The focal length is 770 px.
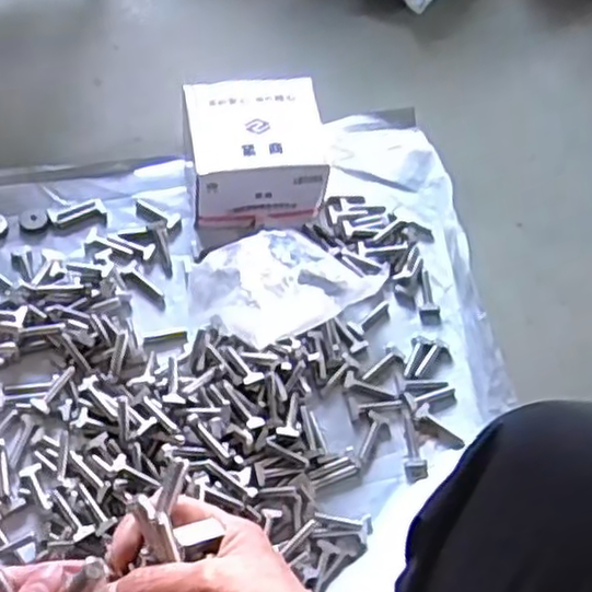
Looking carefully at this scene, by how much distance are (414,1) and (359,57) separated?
126 mm

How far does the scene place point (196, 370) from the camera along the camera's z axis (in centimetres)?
76.1

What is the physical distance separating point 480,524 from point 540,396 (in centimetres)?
53.5

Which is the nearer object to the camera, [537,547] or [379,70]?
[537,547]

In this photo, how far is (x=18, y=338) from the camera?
753mm

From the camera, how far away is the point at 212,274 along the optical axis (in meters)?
0.750

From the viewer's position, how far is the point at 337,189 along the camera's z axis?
3.121 ft

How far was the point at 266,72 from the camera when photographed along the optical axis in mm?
1013

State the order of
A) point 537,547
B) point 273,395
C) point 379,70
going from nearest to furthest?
point 537,547 < point 273,395 < point 379,70

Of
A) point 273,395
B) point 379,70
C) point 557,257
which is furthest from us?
point 379,70

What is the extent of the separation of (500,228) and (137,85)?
481 mm

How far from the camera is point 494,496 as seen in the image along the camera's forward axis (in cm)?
36.5

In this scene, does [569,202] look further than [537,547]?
Yes

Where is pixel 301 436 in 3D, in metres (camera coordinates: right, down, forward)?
(0.004, 0.136, 0.735)

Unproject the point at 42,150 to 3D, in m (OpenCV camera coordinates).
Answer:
(-0.304, -0.171, 0.918)

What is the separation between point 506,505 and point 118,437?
434 millimetres

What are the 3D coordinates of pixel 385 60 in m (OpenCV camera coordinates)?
(0.113, -0.301, 1.048)

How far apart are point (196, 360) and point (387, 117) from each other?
1.403 ft

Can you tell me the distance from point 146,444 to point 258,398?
11.7cm

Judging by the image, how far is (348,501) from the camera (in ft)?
2.400

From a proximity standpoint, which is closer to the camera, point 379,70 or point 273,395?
point 273,395

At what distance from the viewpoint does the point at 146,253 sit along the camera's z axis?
2.762ft

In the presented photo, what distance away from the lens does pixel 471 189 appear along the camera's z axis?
3.210ft
